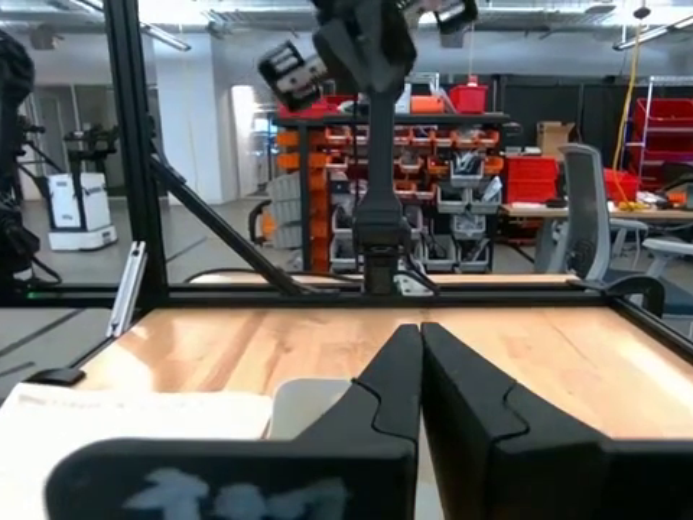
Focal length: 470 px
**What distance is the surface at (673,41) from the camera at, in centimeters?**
About 441.1 cm.

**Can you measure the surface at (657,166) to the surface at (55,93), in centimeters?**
That's roughly 549.3 cm.

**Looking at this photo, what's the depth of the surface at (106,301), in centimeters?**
About 72.6 cm.

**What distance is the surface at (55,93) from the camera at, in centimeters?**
Close to 466.0 cm.

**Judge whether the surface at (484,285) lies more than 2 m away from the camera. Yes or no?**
No

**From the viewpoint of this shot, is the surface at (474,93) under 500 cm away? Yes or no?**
Yes

